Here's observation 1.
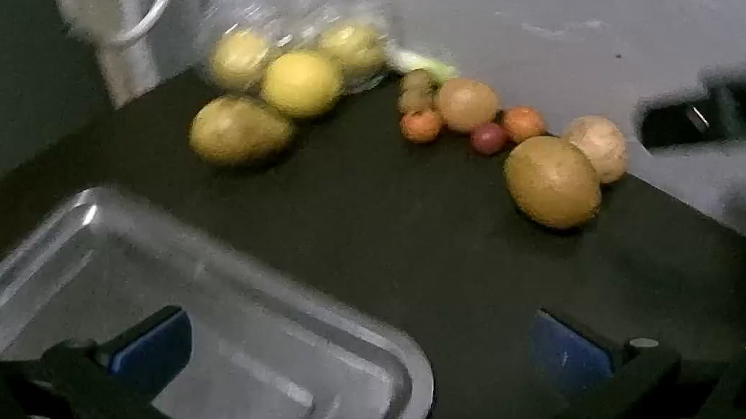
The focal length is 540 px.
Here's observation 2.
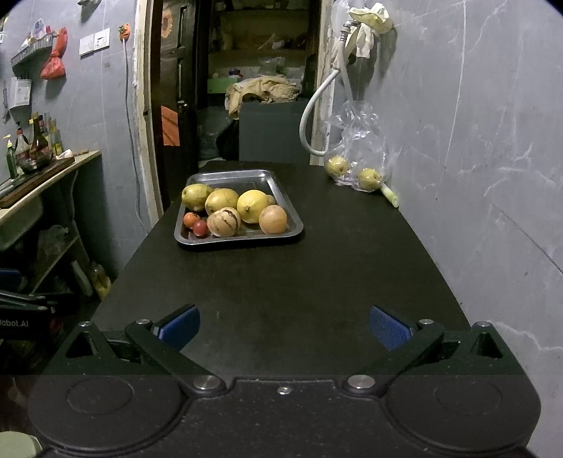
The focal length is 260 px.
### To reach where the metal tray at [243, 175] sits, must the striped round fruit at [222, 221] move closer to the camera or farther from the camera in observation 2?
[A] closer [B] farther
[B] farther

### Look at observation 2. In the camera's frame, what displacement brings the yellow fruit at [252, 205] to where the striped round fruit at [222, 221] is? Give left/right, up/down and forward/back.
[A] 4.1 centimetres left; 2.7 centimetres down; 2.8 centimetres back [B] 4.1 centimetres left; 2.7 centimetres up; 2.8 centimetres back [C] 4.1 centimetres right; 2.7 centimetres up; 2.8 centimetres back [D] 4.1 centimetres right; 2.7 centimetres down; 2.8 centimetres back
[A] 4.1 centimetres left; 2.7 centimetres down; 2.8 centimetres back

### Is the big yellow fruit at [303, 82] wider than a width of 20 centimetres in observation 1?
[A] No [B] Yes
[A] No

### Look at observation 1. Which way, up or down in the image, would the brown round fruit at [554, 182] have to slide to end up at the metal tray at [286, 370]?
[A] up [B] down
[B] down

